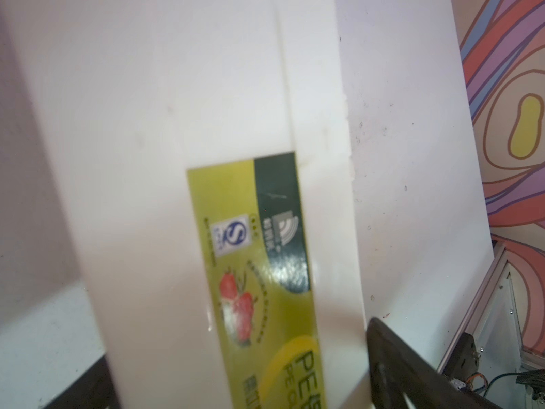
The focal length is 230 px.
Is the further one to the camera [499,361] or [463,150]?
[499,361]

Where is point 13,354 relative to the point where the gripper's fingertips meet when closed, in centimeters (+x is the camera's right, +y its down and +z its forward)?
(-11.4, 1.7, 0.3)

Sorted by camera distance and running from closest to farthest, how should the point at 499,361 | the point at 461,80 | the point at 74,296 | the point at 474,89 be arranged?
the point at 74,296 < the point at 461,80 < the point at 474,89 < the point at 499,361

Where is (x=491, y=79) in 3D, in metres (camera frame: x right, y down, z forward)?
(0.340, -0.184, 0.381)

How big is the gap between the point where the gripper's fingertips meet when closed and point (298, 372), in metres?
0.028

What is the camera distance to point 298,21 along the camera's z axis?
0.060m

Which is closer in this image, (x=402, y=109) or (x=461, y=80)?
(x=402, y=109)

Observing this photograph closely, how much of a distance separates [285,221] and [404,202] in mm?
262

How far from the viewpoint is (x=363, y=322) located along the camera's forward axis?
0.277ft

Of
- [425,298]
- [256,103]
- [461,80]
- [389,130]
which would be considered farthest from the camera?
[461,80]

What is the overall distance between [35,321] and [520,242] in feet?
2.219

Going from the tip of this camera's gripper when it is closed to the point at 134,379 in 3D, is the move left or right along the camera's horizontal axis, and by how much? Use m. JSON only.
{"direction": "left", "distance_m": 0.027}

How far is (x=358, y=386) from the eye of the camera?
0.083 meters

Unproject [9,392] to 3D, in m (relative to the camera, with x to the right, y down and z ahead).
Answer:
(-0.123, 0.082, 0.098)

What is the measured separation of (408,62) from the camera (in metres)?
0.276

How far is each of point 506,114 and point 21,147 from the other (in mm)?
576

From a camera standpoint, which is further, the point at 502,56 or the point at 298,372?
the point at 502,56

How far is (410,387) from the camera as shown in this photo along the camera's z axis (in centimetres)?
6.9

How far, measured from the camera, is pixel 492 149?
423mm

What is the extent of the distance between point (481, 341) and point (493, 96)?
377 mm

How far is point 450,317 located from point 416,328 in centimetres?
9.6

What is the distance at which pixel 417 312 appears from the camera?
304mm

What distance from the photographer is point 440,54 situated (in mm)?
316

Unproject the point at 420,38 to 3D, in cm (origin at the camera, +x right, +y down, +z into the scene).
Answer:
(17.8, -18.9, 28.8)

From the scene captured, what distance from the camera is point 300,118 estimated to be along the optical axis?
64mm

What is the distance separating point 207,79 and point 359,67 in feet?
0.737

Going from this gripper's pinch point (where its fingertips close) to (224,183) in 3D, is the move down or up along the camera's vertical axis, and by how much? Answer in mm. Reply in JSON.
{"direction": "up", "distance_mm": 54}
